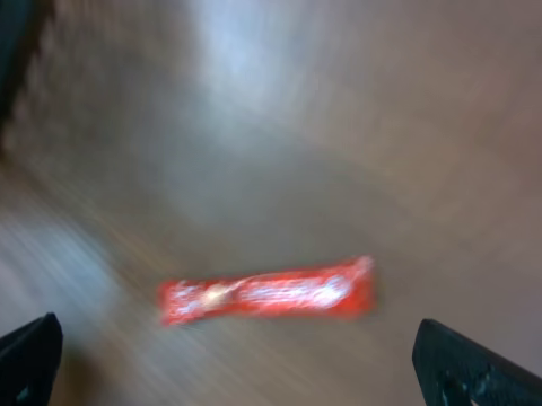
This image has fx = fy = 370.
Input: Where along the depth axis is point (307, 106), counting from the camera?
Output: ~255 millimeters
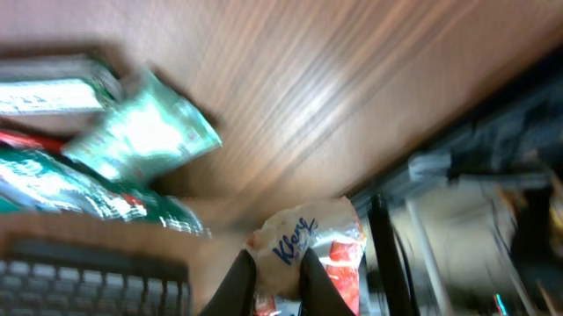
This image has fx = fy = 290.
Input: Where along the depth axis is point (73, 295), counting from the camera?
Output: ~466 millimeters
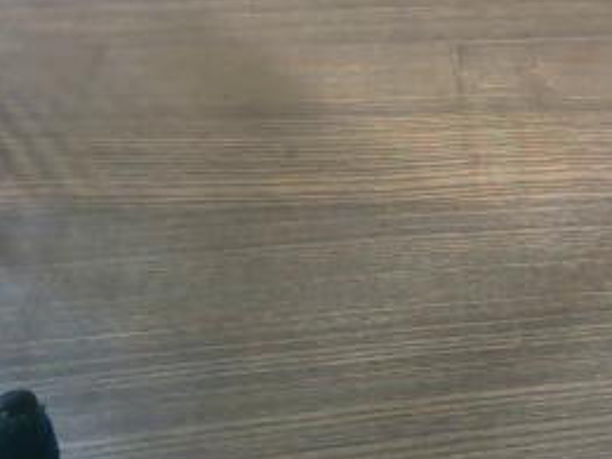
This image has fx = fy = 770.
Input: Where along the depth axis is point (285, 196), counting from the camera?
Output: ~304 millimeters
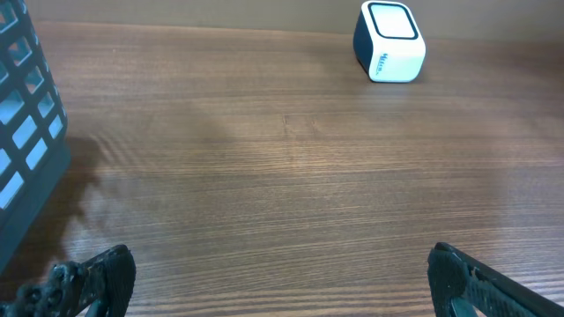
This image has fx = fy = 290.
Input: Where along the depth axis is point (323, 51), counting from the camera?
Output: ~524 millimeters
